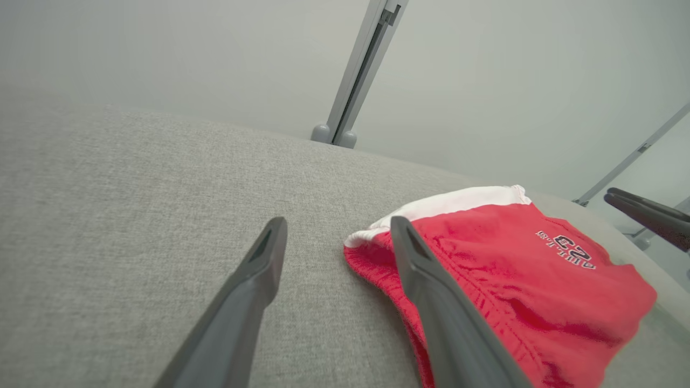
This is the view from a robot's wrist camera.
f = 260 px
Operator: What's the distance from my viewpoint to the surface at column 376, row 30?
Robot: around 51.2 cm
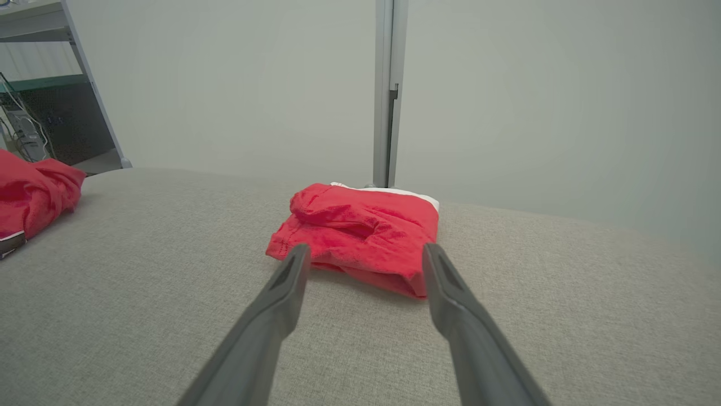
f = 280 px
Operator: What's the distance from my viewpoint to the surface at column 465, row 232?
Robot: around 33.8 cm
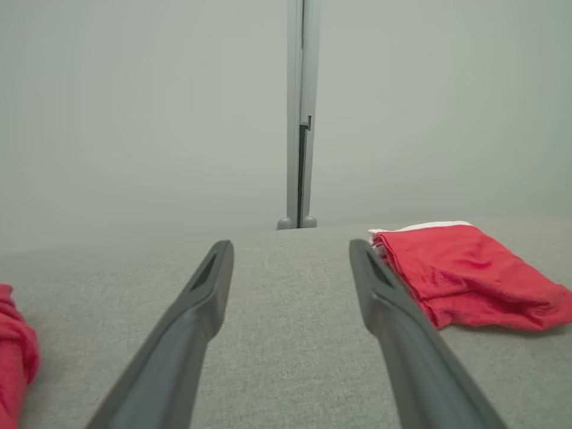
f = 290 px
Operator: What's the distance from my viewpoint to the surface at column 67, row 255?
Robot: around 39.4 cm
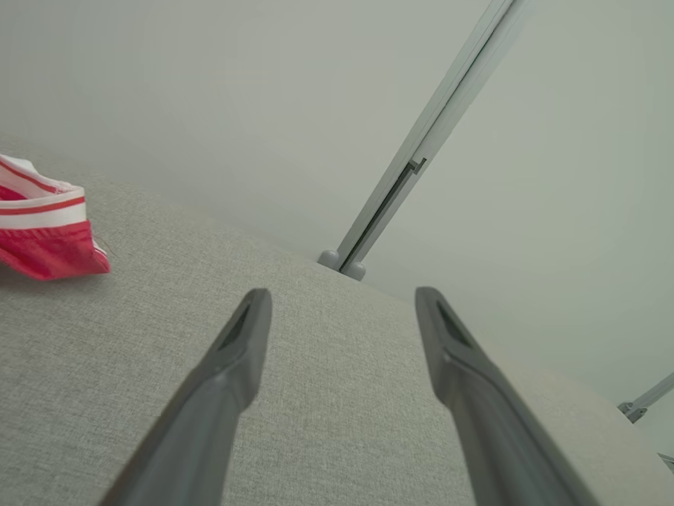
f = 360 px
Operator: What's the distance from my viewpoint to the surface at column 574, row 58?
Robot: around 62.9 cm
